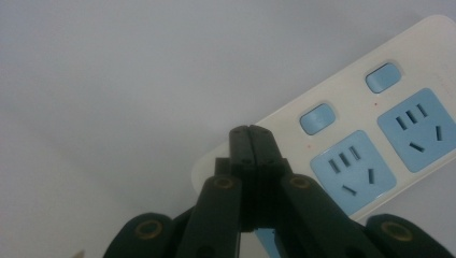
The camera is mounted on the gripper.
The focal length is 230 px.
Prompt: If rows were numbered upward starting from the bottom edge, which of the power strip or the blue switch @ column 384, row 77 would be in a higher-numbered row?
A. the blue switch B. the power strip
Response: A

Prompt: With image rows numbered from the top starting at zero, is the row number of the blue switch smaller than that of the power strip?
A. no B. yes
Response: B

